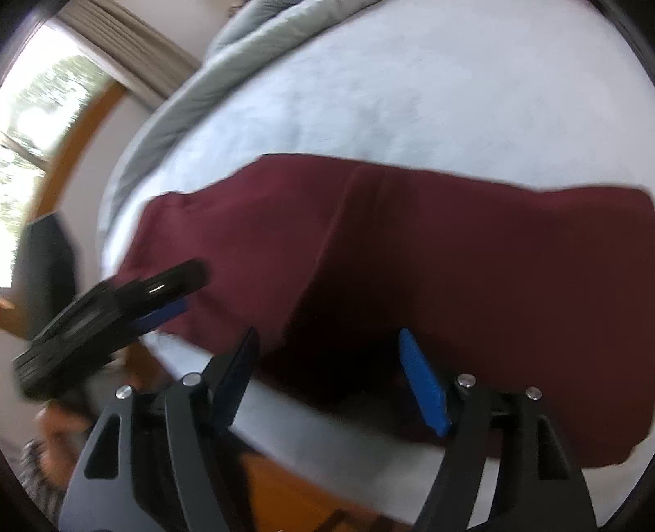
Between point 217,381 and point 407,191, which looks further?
point 407,191

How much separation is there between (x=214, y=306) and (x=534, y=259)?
24.2 centimetres

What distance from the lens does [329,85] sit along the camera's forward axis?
314mm

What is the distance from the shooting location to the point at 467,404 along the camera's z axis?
6.1cm

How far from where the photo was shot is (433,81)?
0.724 feet

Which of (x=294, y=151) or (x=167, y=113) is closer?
(x=294, y=151)

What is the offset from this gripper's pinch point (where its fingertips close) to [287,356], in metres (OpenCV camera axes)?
(-0.028, 0.019, 0.029)

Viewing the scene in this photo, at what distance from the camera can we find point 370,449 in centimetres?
13.1

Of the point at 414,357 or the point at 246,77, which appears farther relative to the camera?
the point at 246,77

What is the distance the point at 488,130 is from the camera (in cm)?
16.7

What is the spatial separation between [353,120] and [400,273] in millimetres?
203

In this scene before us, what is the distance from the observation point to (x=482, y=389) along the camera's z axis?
0.07 m

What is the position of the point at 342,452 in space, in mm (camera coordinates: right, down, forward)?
(9, 122, 138)

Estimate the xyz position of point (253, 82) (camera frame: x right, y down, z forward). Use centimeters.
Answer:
(-18.8, -47.8, 48.6)

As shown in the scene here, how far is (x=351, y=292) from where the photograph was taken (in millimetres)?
153

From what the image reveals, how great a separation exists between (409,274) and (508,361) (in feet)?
0.26

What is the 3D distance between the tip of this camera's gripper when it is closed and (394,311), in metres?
0.04

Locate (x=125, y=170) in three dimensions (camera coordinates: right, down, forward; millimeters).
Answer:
(-594, -297, 513)

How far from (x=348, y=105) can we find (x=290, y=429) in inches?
13.71

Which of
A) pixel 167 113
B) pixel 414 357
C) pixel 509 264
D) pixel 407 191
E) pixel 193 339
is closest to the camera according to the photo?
pixel 414 357

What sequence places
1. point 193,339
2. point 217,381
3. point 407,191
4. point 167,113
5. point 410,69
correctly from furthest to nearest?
point 167,113 > point 410,69 > point 193,339 > point 407,191 > point 217,381

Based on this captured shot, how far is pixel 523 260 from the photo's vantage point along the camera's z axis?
117 millimetres

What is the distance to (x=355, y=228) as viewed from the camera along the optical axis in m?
0.16

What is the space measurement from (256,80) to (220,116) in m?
0.14

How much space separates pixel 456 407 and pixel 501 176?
0.559 feet

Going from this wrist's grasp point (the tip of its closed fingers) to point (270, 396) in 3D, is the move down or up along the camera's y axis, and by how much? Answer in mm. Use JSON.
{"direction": "down", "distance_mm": 62}

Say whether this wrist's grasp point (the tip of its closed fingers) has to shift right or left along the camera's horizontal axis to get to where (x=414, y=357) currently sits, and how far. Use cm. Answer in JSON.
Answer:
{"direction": "right", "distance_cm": 3.6}
